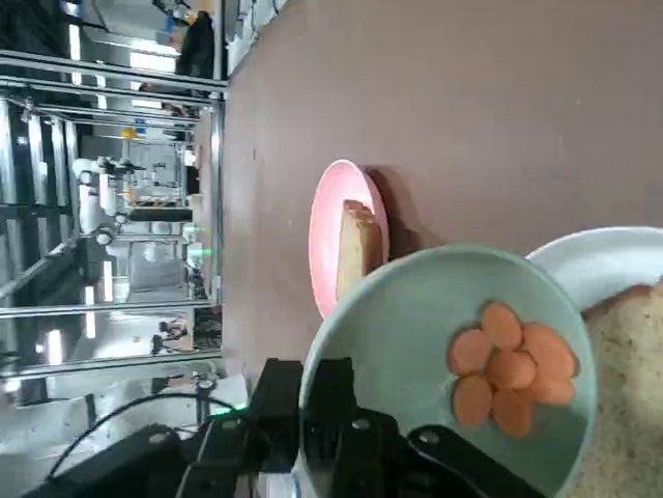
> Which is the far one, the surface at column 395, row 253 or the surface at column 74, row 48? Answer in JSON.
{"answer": "surface at column 74, row 48"}
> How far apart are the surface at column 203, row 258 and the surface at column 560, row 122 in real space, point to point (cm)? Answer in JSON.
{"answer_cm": 291.8}
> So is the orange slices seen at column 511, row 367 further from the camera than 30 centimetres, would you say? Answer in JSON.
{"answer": false}
